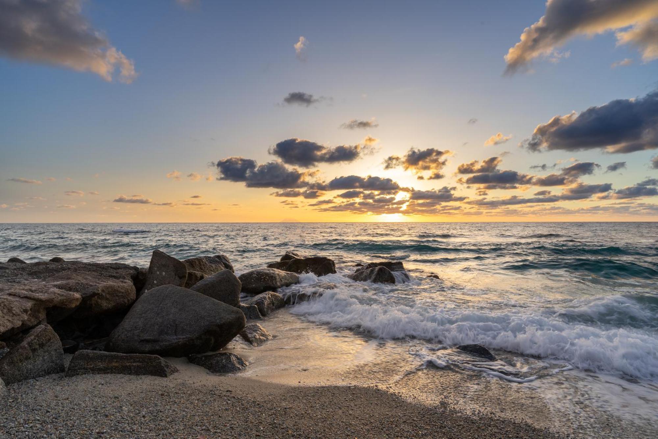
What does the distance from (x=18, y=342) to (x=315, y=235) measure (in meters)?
42.4

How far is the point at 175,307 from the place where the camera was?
5.08 meters

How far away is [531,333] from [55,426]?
6697mm

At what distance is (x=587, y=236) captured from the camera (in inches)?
1484

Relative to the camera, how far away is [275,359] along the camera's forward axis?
5094 millimetres

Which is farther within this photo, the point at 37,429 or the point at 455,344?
the point at 455,344

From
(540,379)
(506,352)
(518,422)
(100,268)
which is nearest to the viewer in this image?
(518,422)

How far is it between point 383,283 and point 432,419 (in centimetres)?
843

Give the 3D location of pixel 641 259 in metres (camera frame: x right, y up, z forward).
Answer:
(17.50, -2.23, 18.22)

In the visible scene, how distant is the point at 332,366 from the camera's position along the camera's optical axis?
4.80 metres

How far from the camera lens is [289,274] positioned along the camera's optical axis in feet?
37.6

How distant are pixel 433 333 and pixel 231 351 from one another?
374cm

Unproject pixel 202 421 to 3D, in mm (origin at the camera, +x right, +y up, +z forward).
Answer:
(-1132, -1800, 2902)

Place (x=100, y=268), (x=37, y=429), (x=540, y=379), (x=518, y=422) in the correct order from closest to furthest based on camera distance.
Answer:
(x=37, y=429) → (x=518, y=422) → (x=540, y=379) → (x=100, y=268)

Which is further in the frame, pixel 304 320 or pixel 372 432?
pixel 304 320

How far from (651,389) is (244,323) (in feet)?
19.0

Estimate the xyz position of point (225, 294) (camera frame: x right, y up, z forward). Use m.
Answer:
(-2.31, -1.69, 7.29)

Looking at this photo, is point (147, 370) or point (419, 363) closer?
point (147, 370)

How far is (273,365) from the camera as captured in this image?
485cm

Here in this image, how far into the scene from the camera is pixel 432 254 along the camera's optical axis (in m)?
23.4

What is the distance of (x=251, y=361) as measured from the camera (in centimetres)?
499

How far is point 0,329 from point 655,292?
15.7 meters

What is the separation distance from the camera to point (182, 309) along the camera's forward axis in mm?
5051
